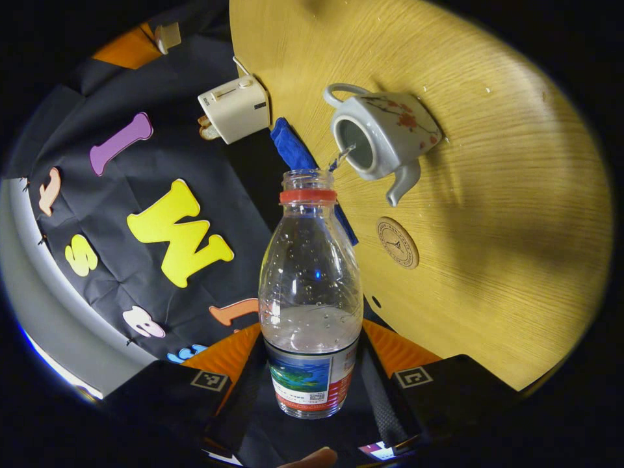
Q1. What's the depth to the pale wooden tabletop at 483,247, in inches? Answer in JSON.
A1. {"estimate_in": 5.1}

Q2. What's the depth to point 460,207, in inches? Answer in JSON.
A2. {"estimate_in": 5.5}

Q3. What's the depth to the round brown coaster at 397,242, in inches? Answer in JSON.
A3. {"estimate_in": 11.1}

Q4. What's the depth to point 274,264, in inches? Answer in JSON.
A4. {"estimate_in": 3.9}

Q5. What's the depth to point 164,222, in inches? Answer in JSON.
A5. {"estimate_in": 21.4}

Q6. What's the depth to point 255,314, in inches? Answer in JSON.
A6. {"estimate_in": 26.6}

